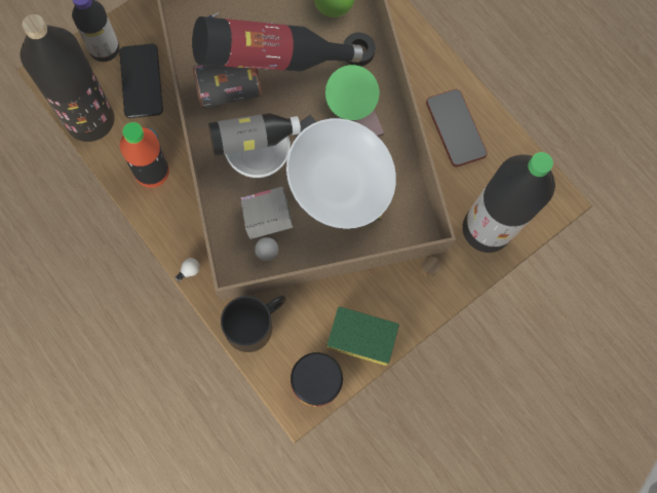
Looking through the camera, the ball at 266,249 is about 1.3 m away.
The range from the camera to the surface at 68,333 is 1.9 m.
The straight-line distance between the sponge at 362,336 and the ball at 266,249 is 0.2 m.
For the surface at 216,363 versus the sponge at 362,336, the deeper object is the surface at 216,363.
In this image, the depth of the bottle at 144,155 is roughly 1.2 m.
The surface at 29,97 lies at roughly 2.1 m from the camera.
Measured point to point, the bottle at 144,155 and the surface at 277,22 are 0.4 m apart.
